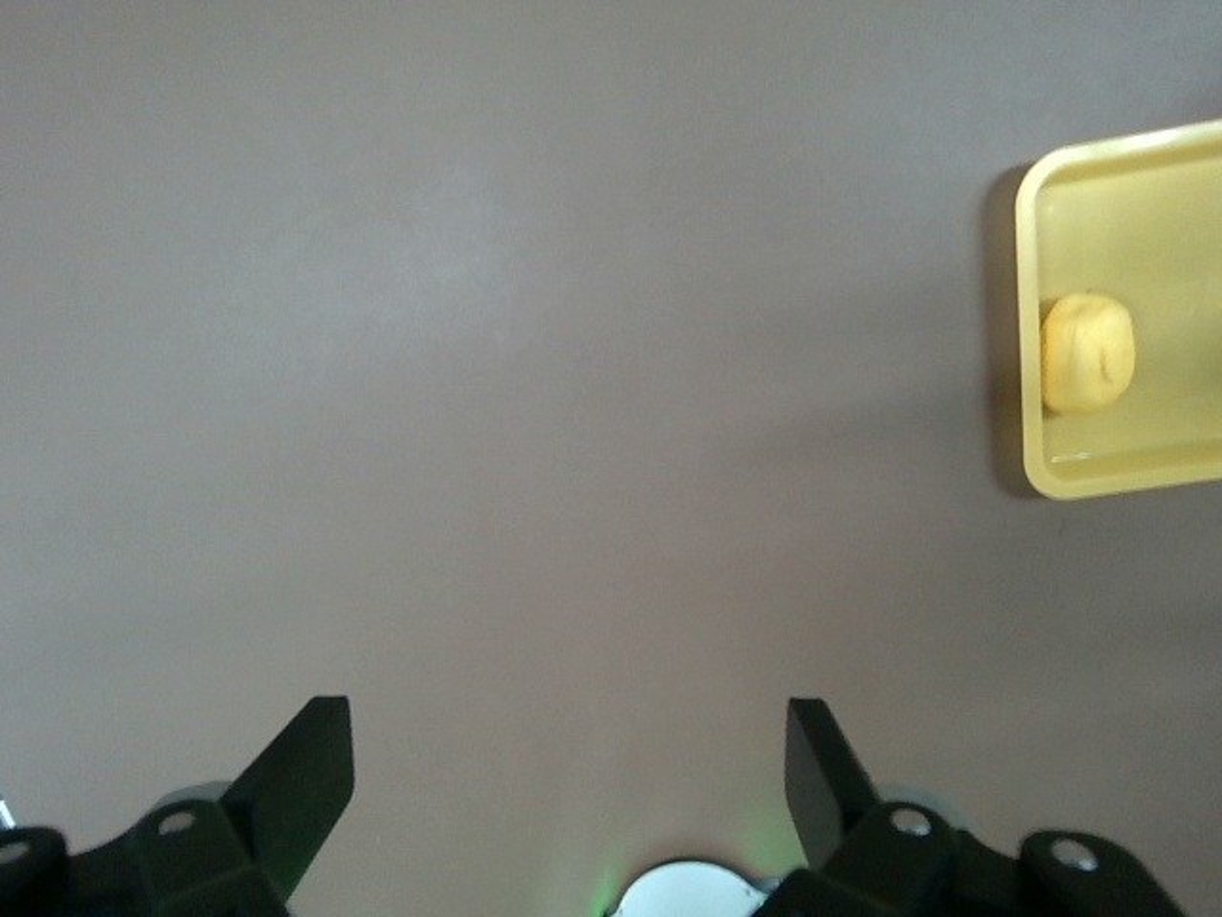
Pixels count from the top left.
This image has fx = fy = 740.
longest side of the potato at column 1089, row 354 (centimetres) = 8.7
